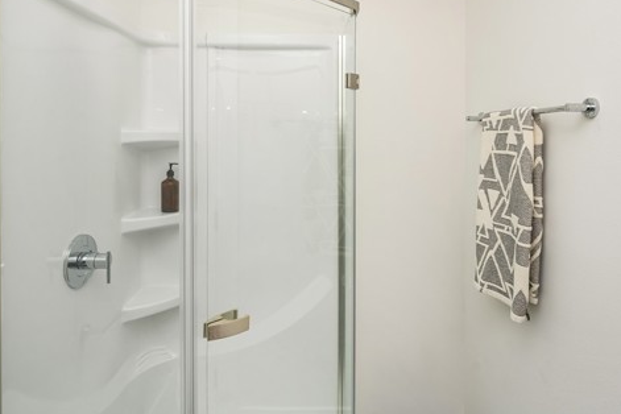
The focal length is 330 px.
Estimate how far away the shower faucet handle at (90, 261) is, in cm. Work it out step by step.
Endpoints: (80, 234), (80, 289)
Actual size ≈ 18.6 cm
Size in pixels = 289 − 234 = 55 px
Depth = focal length × actual size / size in pixels = 330 × 18.6 / 55 = 111.6 cm
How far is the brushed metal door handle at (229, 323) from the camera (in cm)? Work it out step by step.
Endpoints: (203, 333), (249, 317)
Actual size ≈ 12.9 cm
Size in pixels = √((249 − 203)² + (333 − 317)²) = 49 px
Depth = focal length × actual size / size in pixels = 330 × 12.9 / 49 = 86.9 cm
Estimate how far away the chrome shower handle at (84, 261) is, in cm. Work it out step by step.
Endpoints: (79, 233), (79, 289)
Actual size ≈ 18.6 cm
Size in pixels = 289 − 233 = 56 px
Depth = focal length × actual size / size in pixels = 330 × 18.6 / 56 = 109.6 cm
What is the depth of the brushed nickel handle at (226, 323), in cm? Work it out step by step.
Endpoints: (203, 333), (249, 317)
Actual size ≈ 12.9 cm
Size in pixels = √((249 − 203)² + (333 − 317)²) = 49 px
Depth = focal length × actual size / size in pixels = 330 × 12.9 / 49 = 86.9 cm
